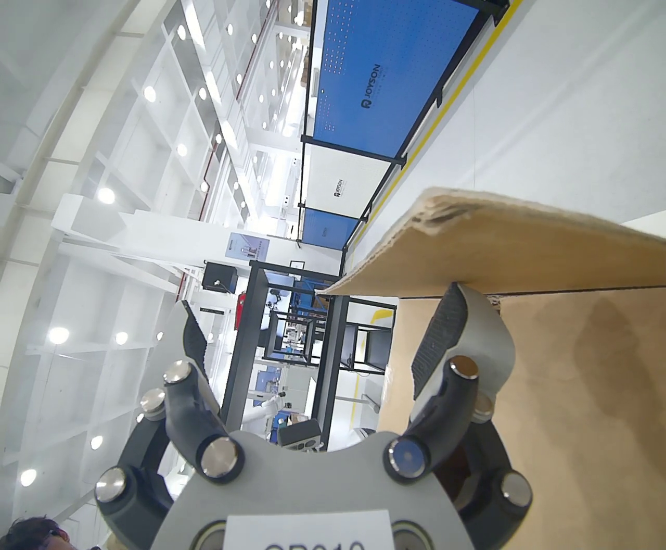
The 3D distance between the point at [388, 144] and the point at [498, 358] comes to 2.9 m.
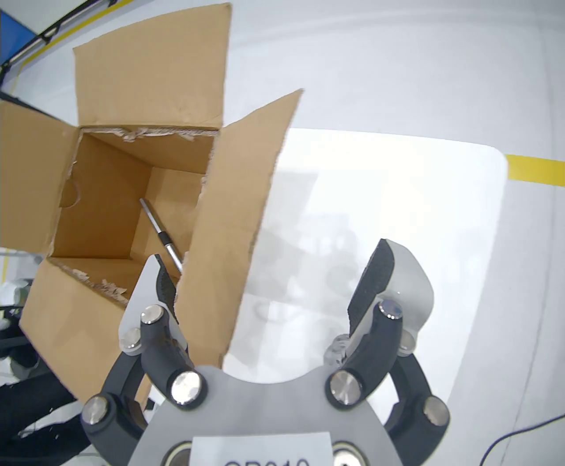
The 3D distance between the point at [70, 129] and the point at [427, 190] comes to 0.6 m.
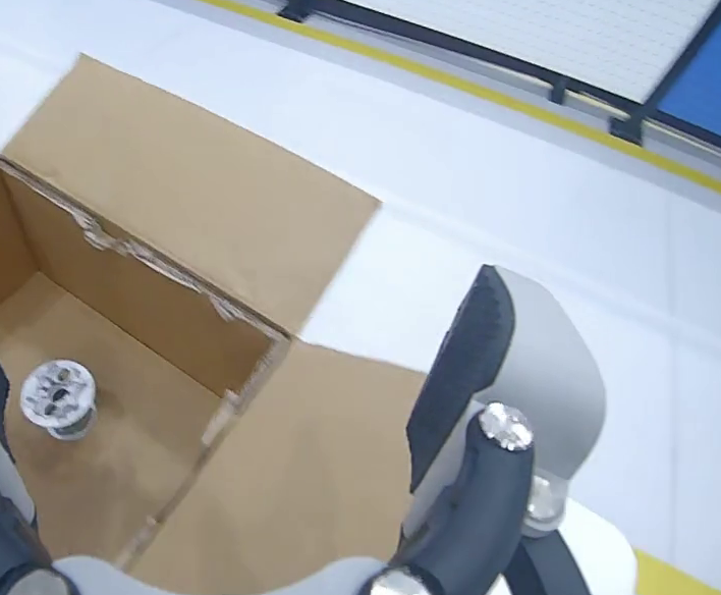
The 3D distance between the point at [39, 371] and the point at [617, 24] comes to 2.2 m.
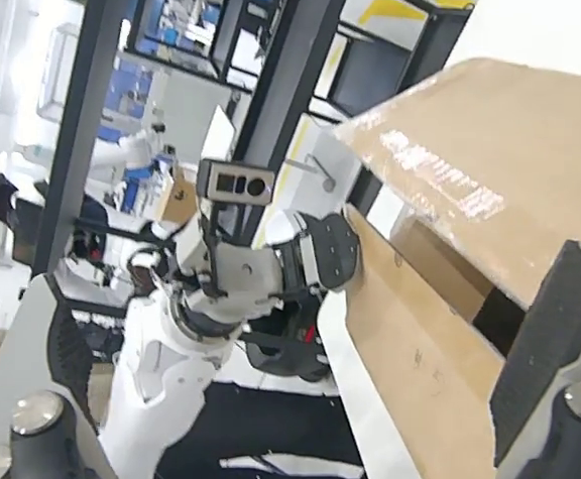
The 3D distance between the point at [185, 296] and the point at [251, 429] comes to 0.8 m.
